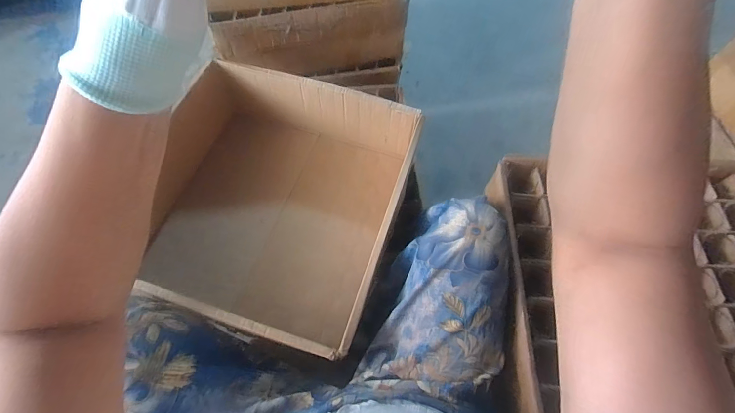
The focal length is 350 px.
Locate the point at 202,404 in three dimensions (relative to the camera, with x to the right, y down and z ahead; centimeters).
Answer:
(-24.4, 29.3, 52.5)

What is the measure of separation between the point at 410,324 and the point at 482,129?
759mm

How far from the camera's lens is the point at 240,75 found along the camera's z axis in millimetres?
866

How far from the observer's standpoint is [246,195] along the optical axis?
34.99 inches

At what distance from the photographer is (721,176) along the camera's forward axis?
705 mm

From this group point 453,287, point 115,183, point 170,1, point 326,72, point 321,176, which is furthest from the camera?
point 326,72

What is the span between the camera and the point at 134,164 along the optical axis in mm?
217

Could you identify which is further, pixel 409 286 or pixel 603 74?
pixel 409 286

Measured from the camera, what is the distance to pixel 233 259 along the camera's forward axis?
808 mm

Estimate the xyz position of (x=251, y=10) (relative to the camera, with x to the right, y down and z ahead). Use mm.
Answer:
(-292, -494, 893)

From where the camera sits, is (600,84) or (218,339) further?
(218,339)

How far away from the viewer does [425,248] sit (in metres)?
0.596

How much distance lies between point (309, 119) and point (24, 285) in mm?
751

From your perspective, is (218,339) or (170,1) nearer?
(170,1)

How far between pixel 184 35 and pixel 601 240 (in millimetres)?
274

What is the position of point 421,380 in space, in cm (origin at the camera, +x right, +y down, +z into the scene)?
(8.2, 26.5, 54.1)

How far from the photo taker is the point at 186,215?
2.771 feet

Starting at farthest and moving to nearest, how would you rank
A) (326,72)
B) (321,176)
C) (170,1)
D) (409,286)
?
(326,72) → (321,176) → (409,286) → (170,1)

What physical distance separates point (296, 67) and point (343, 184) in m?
0.395

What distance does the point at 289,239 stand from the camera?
2.754 feet

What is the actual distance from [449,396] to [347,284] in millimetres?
327

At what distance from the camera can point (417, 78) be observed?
1.344 metres

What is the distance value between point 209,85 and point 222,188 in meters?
0.258
